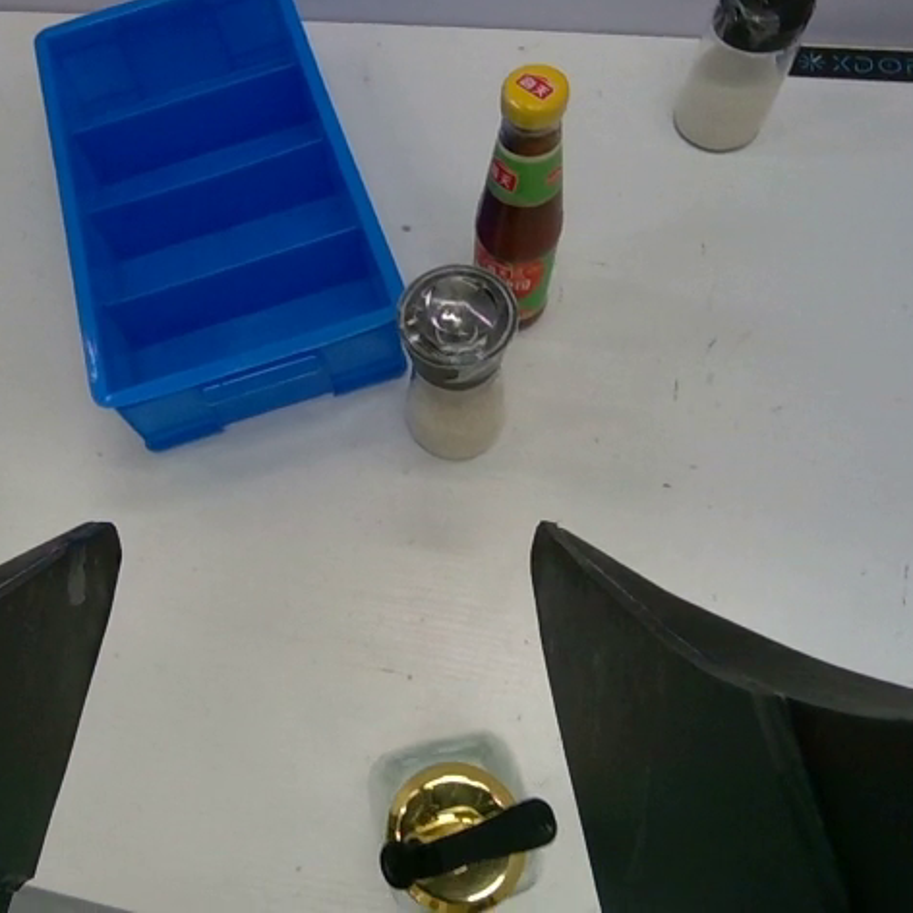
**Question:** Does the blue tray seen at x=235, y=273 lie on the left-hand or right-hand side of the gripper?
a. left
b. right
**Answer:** a

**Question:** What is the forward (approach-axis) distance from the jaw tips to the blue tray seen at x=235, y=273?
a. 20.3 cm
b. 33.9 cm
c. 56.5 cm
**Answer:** b

